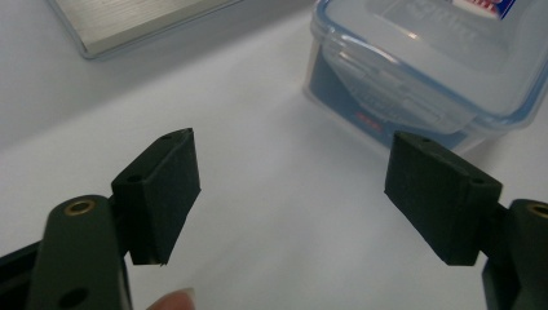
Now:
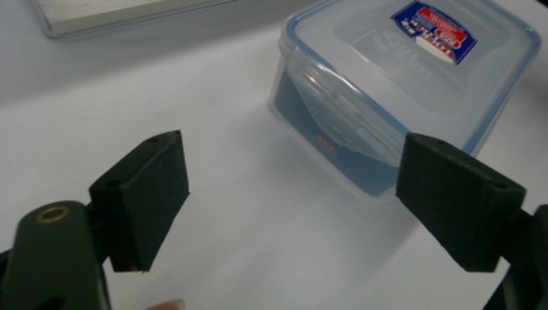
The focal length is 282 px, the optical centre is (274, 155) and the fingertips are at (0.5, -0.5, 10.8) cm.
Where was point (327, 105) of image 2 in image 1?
[368, 82]
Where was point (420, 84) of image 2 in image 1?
[464, 46]
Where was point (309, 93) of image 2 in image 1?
[347, 73]
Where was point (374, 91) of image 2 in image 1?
[415, 60]
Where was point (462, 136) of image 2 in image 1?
[516, 95]
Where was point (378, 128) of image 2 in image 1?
[423, 98]
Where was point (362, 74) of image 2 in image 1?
[400, 44]
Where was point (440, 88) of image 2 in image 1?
[485, 48]
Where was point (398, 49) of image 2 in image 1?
[435, 13]
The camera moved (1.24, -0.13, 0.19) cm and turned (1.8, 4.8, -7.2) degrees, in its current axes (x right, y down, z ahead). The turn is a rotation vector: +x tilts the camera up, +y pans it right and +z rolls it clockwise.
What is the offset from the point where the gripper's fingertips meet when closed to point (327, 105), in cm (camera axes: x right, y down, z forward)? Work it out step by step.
Same point in image 1: (368, 82)
Lens distortion: small
With the camera's turn undone = (368, 82) rotated by (-1.8, -4.8, 7.2) degrees = (349, 104)
Parallax in x = 349 - 327 = 22 px
Pixels from centre = 349 - 274 = 75 px
Depth = (focal length * move right - pixels from centre * move ahead) / parallax = (282 * 1.24 - 75 * 0.19) / 22 = (349.68 - 14.25) / 22 = 335.43 / 22 = 15.2 cm
Right of the camera = (x - centre x) * depth / focal length = (327 - 274) * 15.2 / 282 = 2.9 cm
Down from the camera = (y - centre y) * depth / focal length = (105 - 155) * 15.2 / 282 = -2.7 cm
From the fingertips = (right, down, depth) - fingertips = (2.9, -2.7, 15.2) - (0.5, -0.5, 10.8) = (2.4, -2.2, 4.4) cm
Is that point where the fingertips would close? no
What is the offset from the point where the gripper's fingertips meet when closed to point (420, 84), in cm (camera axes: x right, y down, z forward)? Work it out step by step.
Same point in image 1: (464, 46)
Lens distortion: small
With the camera's turn undone = (464, 46) rotated by (-1.8, -4.8, 7.2) degrees = (440, 83)
Parallax in x = 440 - 420 = 20 px
Pixels from centre = 440 - 274 = 166 px
Depth = (focal length * move right - pixels from centre * move ahead) / parallax = (282 * 1.24 - 166 * 0.19) / 20 = (349.68 - 31.54) / 20 = 318.14 / 20 = 15.9 cm
Right of the camera = (x - centre x) * depth / focal length = (420 - 274) * 15.9 / 282 = 8.2 cm
Down from the camera = (y - centre y) * depth / focal length = (84 - 155) * 15.9 / 282 = -4.0 cm
From the fingertips = (right, down, depth) - fingertips = (8.2, -4.0, 15.9) - (0.5, -0.5, 10.8) = (7.7, -3.5, 5.1) cm
Is that point where the fingertips would close? no
